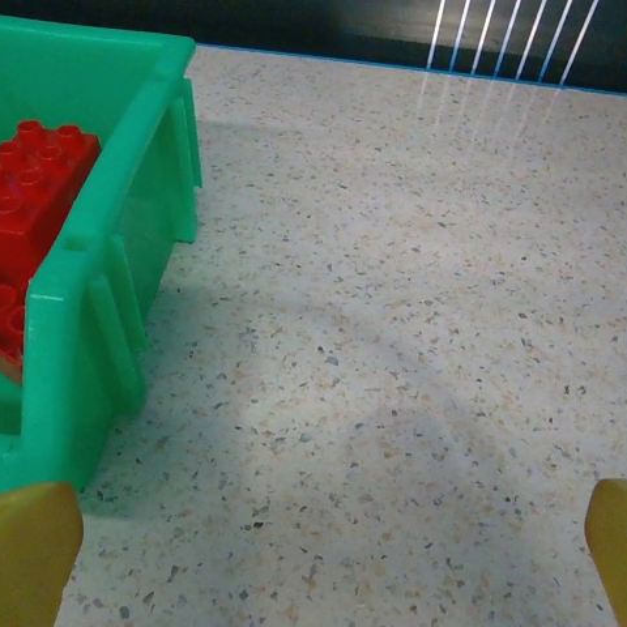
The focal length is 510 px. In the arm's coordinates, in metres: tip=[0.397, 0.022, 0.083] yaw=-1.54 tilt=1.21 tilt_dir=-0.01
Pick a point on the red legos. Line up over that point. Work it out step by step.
Red legos: pixel (3, 196)
Spot straight below the gripper: (307, 608)
Offset right in the picture ~ -0.116 m
Offset up in the picture ~ 0.119 m
Picture right, in the arm's axes = (cos(yaw), sin(yaw)) = (cos(-1.54), sin(-1.54)) = (0.031, -1.000)
Picture up, in the arm's axes = (-sin(yaw), cos(yaw)) = (1.000, 0.031)
Move = offset right * picture right + offset up * picture up = -0.116 * (0.031, -1.000) + 0.119 * (1.000, 0.031) = (0.115, 0.120) m
Target = tip + move = (0.397, 0.022) + (0.115, 0.120) = (0.512, 0.142) m
Length of the move = sqrt(0.115**2 + 0.120**2) = 0.166 m
Lined up already (within 0.02 m)? 0.166 >= 0.02, so no
